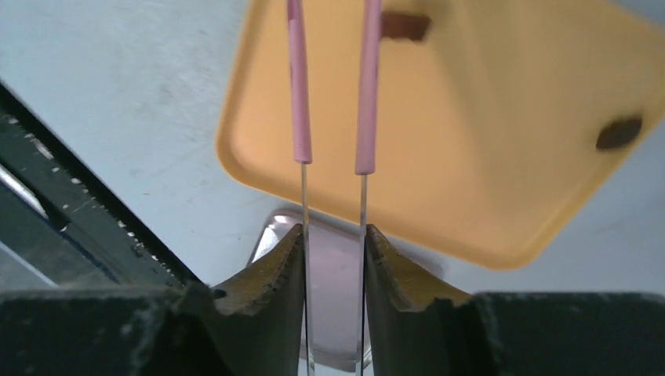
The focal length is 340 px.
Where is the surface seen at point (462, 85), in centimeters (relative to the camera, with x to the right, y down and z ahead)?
(9.5, -7.7, 25.2)

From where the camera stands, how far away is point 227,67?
0.821 ft

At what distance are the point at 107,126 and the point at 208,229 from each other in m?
0.123

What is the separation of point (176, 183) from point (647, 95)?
386 mm

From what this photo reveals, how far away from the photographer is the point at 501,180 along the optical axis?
0.955 ft

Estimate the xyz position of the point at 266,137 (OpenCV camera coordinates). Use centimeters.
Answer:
(-5.6, -4.2, 27.5)

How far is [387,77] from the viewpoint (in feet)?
0.820

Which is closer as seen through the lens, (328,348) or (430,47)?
(430,47)

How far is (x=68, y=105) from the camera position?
266 mm

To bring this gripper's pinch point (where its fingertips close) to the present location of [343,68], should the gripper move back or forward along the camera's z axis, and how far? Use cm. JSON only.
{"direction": "forward", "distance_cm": 9.8}

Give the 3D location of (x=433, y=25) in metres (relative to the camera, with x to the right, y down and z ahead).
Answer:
(0.068, -0.113, 0.232)

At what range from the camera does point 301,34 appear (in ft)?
0.417

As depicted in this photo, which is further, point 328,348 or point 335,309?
point 328,348

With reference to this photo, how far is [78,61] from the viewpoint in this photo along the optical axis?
0.250 m

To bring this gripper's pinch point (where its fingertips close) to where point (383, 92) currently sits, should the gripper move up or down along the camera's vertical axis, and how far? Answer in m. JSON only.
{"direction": "up", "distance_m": 0.091}

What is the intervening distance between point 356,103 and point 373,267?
0.182 m

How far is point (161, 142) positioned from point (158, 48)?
75 millimetres

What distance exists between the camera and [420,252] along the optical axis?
0.333 m

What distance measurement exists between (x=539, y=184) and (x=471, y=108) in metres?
0.098

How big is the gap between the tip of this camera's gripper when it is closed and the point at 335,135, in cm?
13.8

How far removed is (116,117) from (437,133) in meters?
0.259

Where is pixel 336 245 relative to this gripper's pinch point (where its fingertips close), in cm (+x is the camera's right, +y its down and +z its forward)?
(0.1, 3.8, 17.9)

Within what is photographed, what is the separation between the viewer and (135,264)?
1.133 ft

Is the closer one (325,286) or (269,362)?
(269,362)

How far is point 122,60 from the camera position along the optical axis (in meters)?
0.249

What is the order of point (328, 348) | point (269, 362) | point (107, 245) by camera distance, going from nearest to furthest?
point (269, 362) → point (107, 245) → point (328, 348)

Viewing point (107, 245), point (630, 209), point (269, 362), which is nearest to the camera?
point (269, 362)
